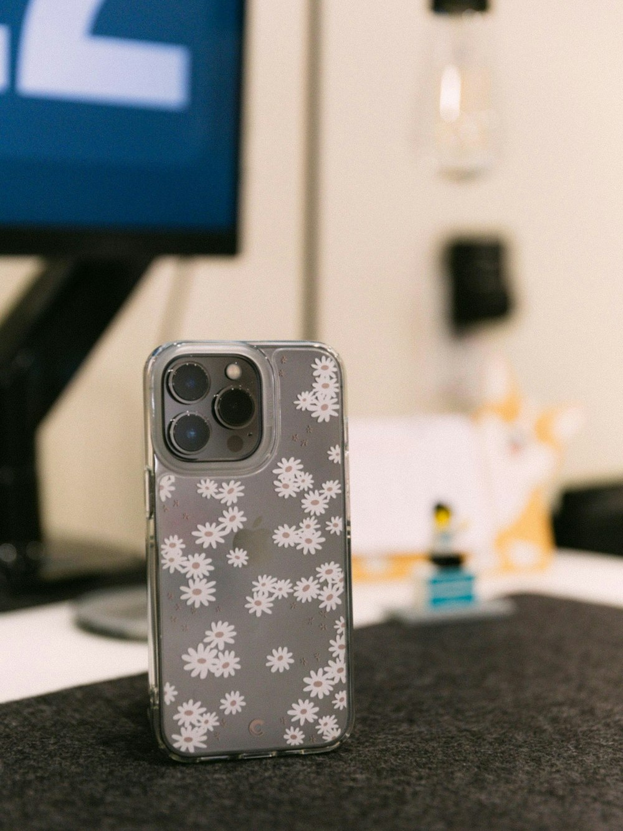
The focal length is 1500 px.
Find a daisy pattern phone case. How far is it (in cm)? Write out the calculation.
Pixel: (248, 551)
Edge pixels: (242, 345), (252, 754)
Size in pixels = sqrt((252 - 242)^2 + (754 - 345)^2) = 409 px
Real size ≈ 17.0 cm
Distance from the camera = focal length * real size / size in pixels = 1500 * 17.0 / 409 = 62.3 cm
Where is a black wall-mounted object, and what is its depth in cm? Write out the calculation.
Pixel: (478, 281)
Edge pixels: (476, 237), (478, 322)
Size in pixels = sqrt((478 - 476)^2 + (322 - 237)^2) = 85 px
Real size ≈ 6.3 cm
Distance from the camera = focal length * real size / size in pixels = 1500 * 6.3 / 85 = 111.2 cm
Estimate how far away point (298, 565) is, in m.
0.628
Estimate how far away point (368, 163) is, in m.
1.087
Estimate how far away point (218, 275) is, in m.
1.023
